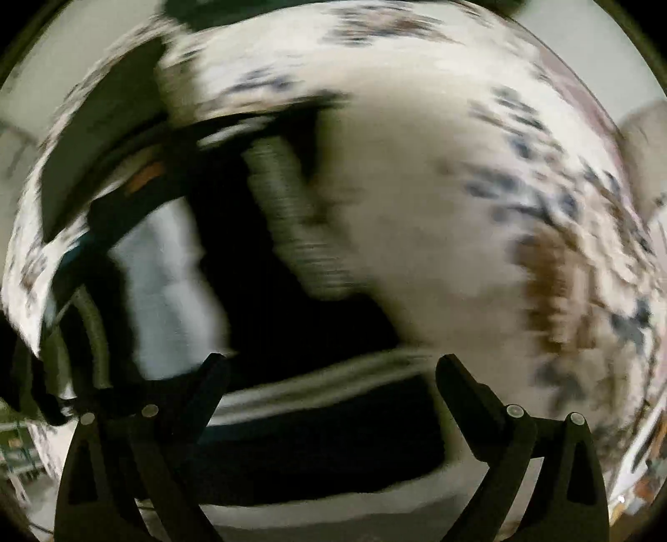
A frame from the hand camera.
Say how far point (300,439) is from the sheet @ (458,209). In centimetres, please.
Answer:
22 cm
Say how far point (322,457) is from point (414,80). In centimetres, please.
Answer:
40 cm
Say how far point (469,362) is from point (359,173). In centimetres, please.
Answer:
18 cm
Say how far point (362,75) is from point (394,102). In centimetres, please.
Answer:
6 cm
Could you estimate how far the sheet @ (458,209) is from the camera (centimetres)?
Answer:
20 cm
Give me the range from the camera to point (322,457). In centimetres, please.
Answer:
16 cm
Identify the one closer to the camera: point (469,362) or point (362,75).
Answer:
Point (469,362)
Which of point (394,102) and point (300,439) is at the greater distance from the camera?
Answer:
Point (394,102)
